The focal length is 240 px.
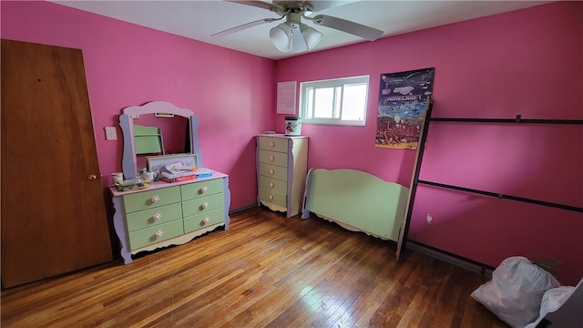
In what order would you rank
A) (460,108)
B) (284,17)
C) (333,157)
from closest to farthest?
(284,17)
(460,108)
(333,157)

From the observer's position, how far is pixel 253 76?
3172 mm

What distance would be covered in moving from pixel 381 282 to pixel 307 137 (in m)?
1.85

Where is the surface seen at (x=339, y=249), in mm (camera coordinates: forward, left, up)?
(2396, -485, -864)

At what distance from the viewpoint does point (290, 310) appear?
1622 millimetres

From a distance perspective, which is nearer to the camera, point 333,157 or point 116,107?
point 116,107

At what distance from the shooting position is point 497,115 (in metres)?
1.84

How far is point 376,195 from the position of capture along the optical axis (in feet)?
8.04

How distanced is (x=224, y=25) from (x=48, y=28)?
1285mm

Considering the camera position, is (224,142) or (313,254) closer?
(313,254)

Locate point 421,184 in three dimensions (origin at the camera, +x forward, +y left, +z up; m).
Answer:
(2.28, -1.25, -0.20)

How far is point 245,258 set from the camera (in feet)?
7.23

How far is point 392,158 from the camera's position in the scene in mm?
2432

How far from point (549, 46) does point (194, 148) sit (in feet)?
10.4

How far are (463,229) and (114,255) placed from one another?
3.16m

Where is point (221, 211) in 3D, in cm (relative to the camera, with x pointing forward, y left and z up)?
(265, 78, -54)

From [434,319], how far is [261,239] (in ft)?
5.30

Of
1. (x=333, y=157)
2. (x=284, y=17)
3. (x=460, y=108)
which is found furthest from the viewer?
(x=333, y=157)

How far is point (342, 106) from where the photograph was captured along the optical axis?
2.85m

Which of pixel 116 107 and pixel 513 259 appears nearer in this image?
pixel 513 259

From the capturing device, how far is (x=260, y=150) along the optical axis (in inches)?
129

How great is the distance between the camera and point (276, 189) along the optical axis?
316 cm

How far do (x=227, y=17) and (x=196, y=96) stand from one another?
100cm
